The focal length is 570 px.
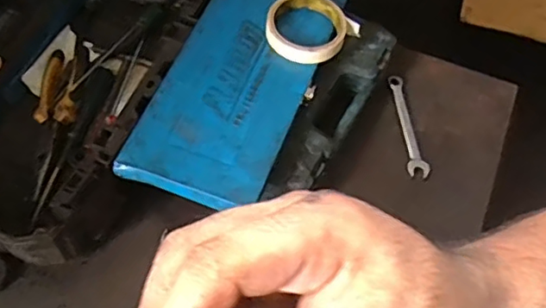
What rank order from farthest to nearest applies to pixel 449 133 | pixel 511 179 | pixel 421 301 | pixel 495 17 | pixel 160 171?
pixel 511 179, pixel 495 17, pixel 449 133, pixel 160 171, pixel 421 301

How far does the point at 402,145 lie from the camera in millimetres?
706

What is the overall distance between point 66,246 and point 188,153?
156mm

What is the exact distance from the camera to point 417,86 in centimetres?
75.7

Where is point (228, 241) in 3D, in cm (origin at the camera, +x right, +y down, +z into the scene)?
(-1.3, 2.6, 16.8)

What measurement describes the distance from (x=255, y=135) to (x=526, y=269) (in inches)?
15.59

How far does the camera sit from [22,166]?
2.201 ft

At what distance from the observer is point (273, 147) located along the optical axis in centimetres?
58.9

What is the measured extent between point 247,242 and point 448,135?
0.598m

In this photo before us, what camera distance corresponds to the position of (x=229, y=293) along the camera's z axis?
0.163 metres

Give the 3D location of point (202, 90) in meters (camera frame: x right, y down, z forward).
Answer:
(-0.078, -0.069, 0.631)

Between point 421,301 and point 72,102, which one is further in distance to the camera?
point 72,102

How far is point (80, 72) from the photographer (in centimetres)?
69.9

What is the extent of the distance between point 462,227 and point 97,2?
21.54 inches

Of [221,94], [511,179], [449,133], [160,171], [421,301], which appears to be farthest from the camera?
[511,179]

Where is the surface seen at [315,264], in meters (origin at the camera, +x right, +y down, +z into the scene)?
(0.013, 0.033, 0.172)

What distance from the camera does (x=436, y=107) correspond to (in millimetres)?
737

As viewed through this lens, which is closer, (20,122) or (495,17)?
(20,122)

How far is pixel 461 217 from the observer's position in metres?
0.663

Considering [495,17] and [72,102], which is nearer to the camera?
[72,102]

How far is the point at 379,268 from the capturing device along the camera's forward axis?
17.6 centimetres

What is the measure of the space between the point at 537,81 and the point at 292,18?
4.997 feet

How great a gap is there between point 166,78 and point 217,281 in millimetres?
499
